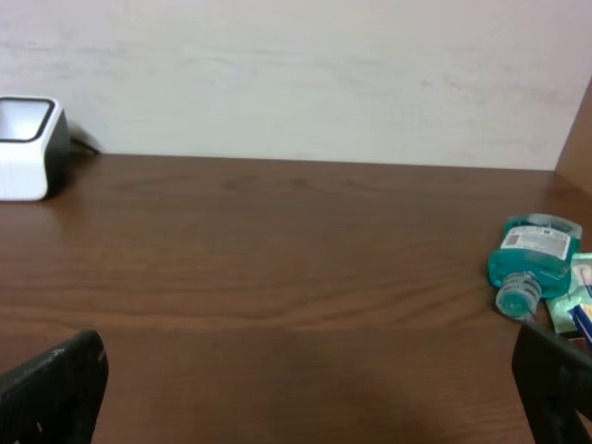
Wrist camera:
**Question:** Tell me how far into the scene the point at 197,368 sits, measured from the camera.
**Answer:** Roughly 28.9 cm.

**Question:** Distance from the point at 365,408 to the point at 464,418?
**Answer:** My estimate is 6.7 cm.

**Question:** Tell me how far into the scene the point at 477,51 sits, measured from the camera.
**Answer:** 56.0 cm.

**Question:** the camera and the point at 464,418 less than 10 cm apart?
**Answer:** Nope.

